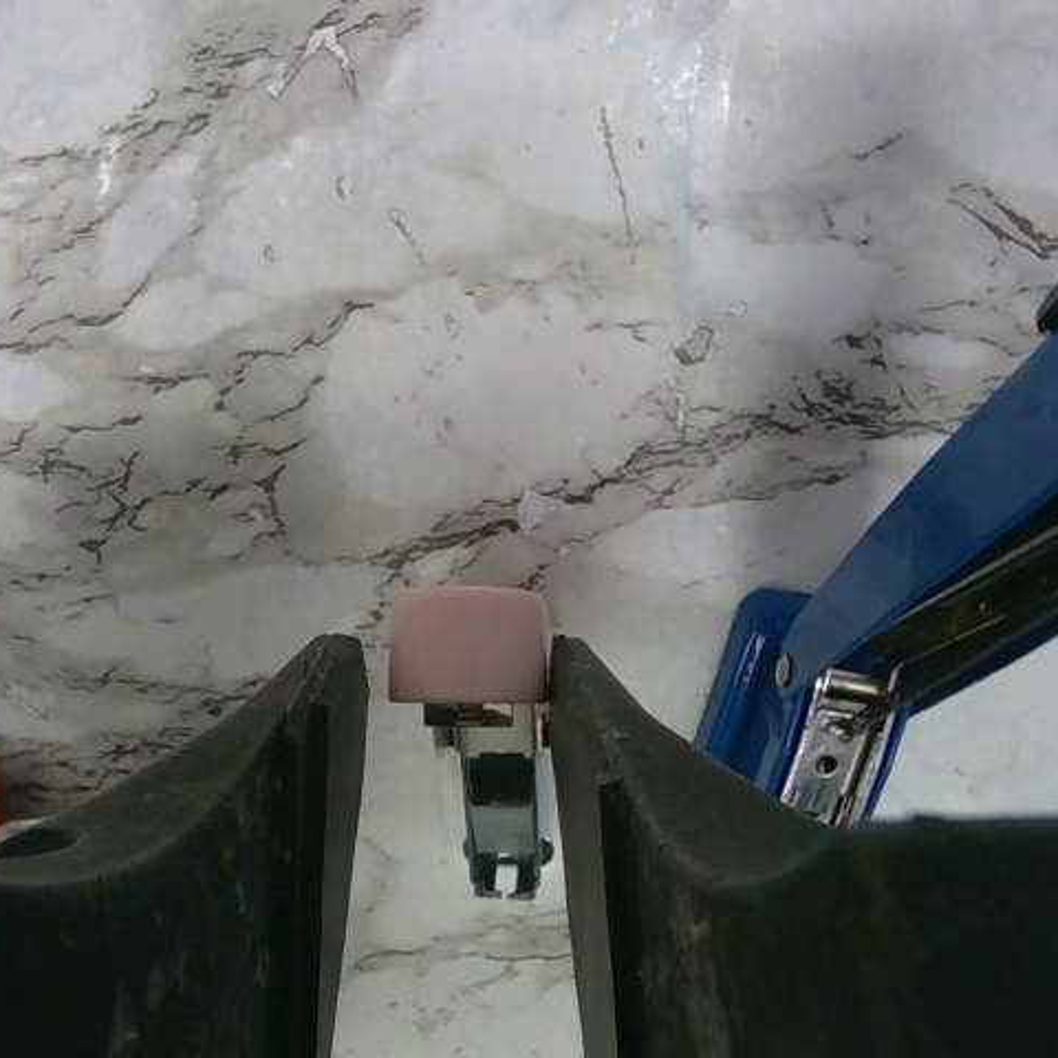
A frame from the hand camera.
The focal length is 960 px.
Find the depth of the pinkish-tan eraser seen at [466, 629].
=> Approximately 12.6 cm
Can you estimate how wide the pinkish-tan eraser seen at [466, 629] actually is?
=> Approximately 2.1 cm
